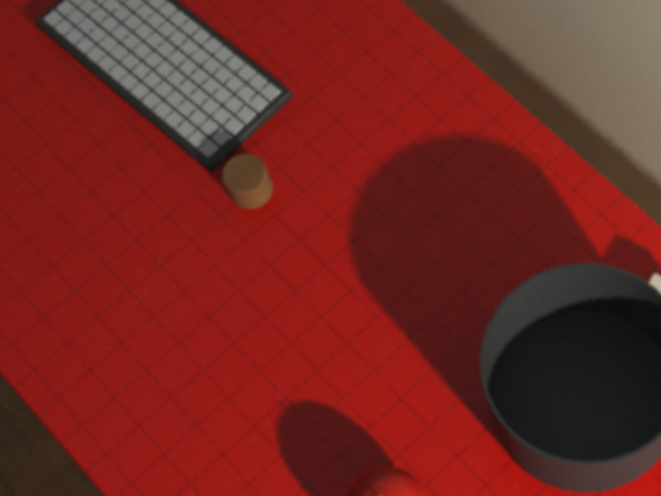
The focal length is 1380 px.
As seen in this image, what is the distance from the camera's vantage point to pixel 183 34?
1.613 meters

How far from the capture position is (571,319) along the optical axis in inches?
55.57

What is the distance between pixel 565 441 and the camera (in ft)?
4.463

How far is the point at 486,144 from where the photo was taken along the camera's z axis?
4.969 feet

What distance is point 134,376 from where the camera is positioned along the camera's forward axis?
146.5 centimetres

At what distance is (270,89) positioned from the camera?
156.5 cm

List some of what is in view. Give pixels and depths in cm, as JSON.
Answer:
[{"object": "cylinder", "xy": [246, 182], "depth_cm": 149.4}, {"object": "pot", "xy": [604, 384], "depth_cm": 137.8}, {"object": "keyboard", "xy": [164, 62], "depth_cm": 160.1}]

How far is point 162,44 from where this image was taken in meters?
1.611

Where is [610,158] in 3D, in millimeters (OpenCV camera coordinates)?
(392, -126, 1901)

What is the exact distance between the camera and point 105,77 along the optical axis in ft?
5.273

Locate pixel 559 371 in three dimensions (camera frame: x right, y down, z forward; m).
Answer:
(0.233, 0.126, 1.391)
